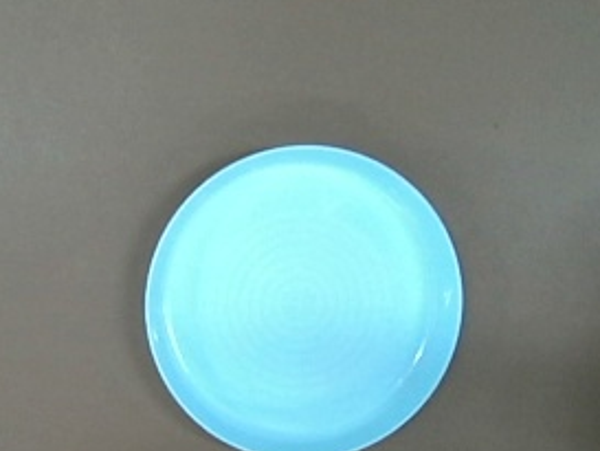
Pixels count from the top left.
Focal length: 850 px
Q1. What's the depth of the surface at <449, 144> in this frame (cm)? Answer in JSON.
A1. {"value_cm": 53.6}

Q2. Estimate depth: the surface at <220, 249>. Measure in cm. Answer in JSON.
A2. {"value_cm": 50.8}

Q3. How much distance lies between the surface at <471, 89> and the surface at <449, 144>, point to point (cm)? Answer in JSON.
A3. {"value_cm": 3.4}

Q4. Compute the depth of the surface at <557, 403> in camera coordinates. Measure in cm. Answer in JSON.
A4. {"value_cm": 54.7}

Q5. Tell me the distance from the viewpoint to the surface at <471, 89>. Measure in cm. Answer in JSON.
A5. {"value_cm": 53.8}

Q6. What distance is the surface at <128, 216> from the camera at (cm)? Answer in JSON.
A6. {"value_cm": 50.5}

